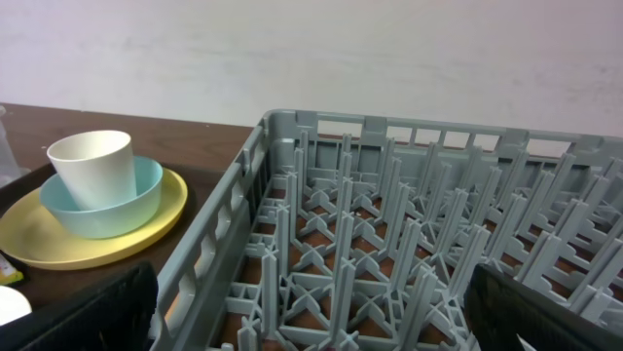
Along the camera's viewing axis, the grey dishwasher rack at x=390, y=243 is 33 centimeters out.
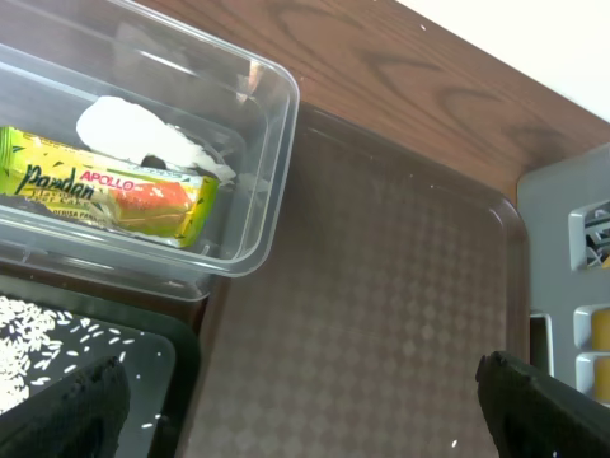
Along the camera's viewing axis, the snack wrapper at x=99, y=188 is 27 centimeters out.
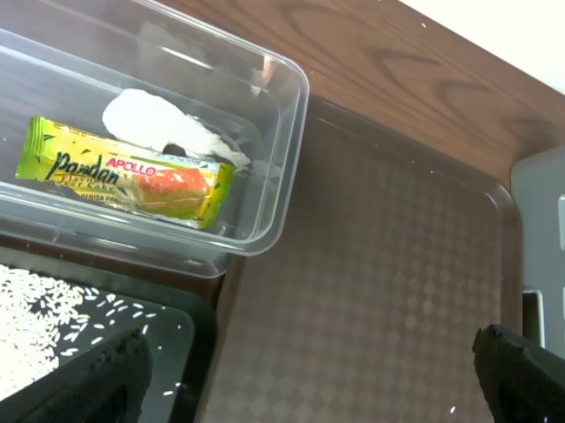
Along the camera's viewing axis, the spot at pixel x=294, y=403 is 29 centimeters out.
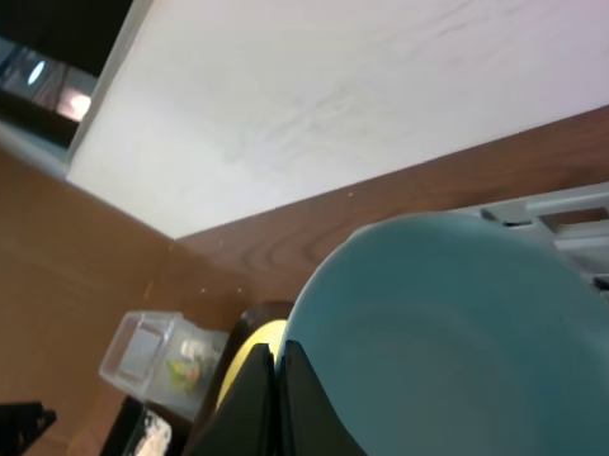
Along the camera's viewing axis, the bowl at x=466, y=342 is 14 centimeters out.
